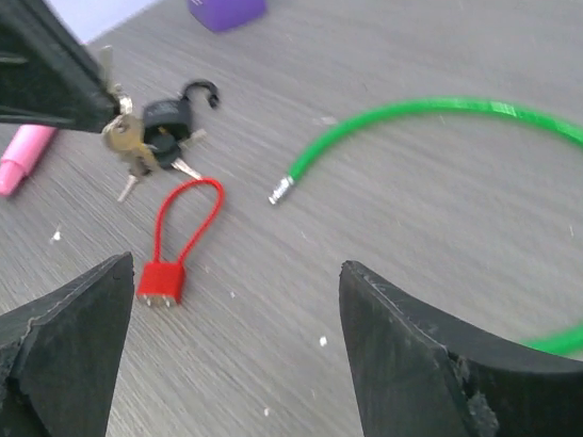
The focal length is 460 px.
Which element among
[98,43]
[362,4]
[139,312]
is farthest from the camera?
[98,43]

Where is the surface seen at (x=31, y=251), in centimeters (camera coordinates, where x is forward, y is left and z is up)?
(42.0, 25.2, -3.2)

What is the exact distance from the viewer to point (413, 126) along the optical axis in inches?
18.07

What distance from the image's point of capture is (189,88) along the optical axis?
1.787 feet

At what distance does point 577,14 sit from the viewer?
1.759 feet

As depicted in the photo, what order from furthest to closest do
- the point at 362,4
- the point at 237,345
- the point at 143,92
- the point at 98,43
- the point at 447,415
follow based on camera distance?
the point at 98,43, the point at 362,4, the point at 143,92, the point at 237,345, the point at 447,415

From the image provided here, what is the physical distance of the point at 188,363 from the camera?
1.089ft

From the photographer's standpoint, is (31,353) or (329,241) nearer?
(31,353)

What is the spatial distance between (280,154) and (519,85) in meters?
0.243

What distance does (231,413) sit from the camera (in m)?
0.307

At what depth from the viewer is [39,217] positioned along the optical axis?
1.465 feet

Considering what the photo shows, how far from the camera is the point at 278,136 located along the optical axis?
476 millimetres

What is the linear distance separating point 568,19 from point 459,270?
14.08 inches

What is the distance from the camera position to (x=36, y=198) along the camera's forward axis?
46.6cm

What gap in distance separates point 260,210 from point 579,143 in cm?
27.6

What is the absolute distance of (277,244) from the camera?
1.281 feet

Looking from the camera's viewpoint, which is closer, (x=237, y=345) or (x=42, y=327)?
(x=42, y=327)

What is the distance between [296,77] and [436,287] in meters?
0.301

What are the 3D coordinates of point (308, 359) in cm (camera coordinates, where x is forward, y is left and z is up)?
(32.5, -1.1, -9.8)

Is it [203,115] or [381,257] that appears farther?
[203,115]

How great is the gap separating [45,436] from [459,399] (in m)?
0.072

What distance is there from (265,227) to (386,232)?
0.101 m

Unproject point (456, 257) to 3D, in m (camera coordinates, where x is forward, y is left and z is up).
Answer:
(0.363, -0.123, -0.029)
